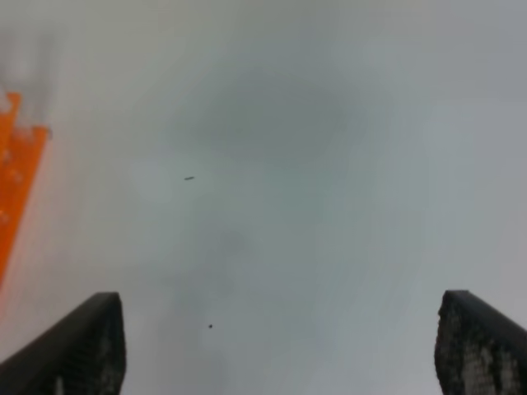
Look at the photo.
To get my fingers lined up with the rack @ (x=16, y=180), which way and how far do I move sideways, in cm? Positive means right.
-18.6
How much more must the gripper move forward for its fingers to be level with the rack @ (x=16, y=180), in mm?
253
